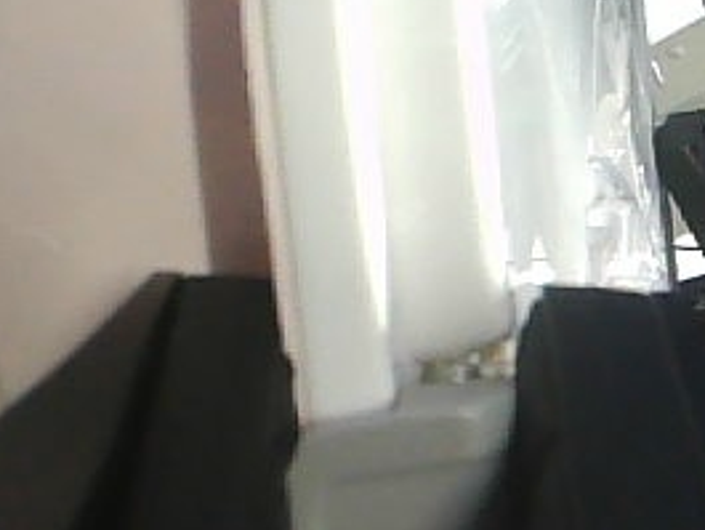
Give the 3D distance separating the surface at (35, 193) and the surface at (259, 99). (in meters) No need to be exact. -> 0.04 m.
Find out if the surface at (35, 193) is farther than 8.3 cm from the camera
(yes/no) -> Yes.
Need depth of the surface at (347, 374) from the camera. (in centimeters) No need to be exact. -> 11 cm.
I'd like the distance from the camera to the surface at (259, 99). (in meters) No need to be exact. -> 0.11 m.
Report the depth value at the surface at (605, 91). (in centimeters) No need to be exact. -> 17 cm.
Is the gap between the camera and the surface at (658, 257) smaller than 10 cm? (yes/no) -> No.
